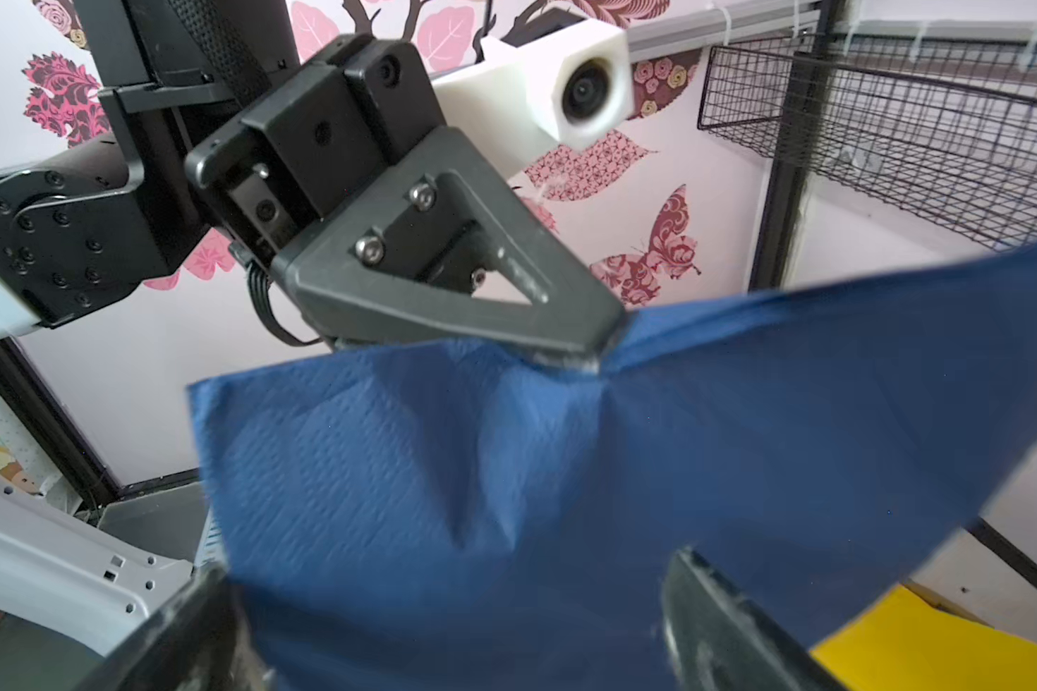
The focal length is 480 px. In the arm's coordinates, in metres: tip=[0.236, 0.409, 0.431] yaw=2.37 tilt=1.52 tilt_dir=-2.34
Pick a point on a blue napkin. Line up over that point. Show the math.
Blue napkin: at (458, 499)
Spot straight below the gripper: (444, 579)
Error right in the picture ≈ 0.004 m
Error up in the picture ≈ 0.006 m
Picture right, in the arm's axes = (cos(yaw), sin(yaw)) = (cos(2.37), sin(2.37)) = (-0.717, 0.697)
Picture up, in the arm's axes = (-sin(yaw), cos(yaw)) = (-0.697, -0.717)
Move = error right * picture right + error up * picture up = 0.004 * (-0.717, 0.697) + 0.006 * (-0.697, -0.717) = (-0.007, -0.002) m
New position = tip + move = (0.236, 0.409) + (-0.007, -0.002) = (0.229, 0.407) m
Distance to move = sqrt((-0.007)^2 + (-0.002)^2) = 0.007 m
Already lined up (within 0.02 m)? 0.007 < 0.02, so yes
